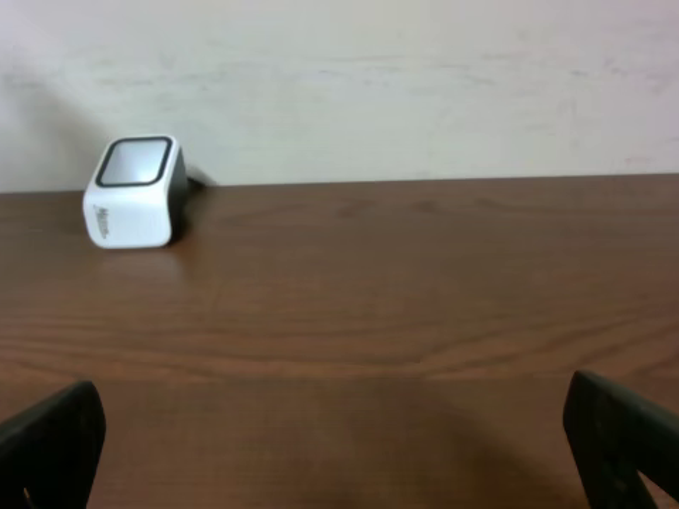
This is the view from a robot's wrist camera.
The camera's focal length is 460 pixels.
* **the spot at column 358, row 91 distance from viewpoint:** 54 centimeters
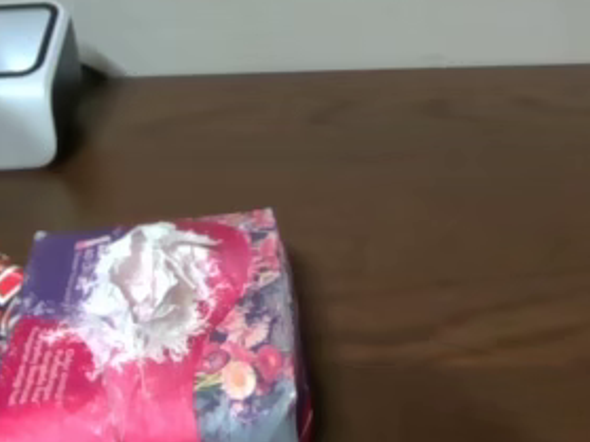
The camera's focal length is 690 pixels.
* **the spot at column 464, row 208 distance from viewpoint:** 42 centimeters
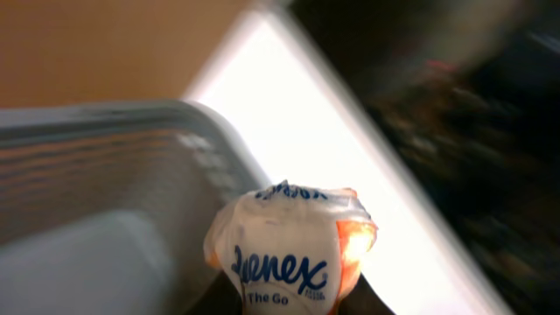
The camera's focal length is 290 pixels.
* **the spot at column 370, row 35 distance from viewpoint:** 152 centimeters
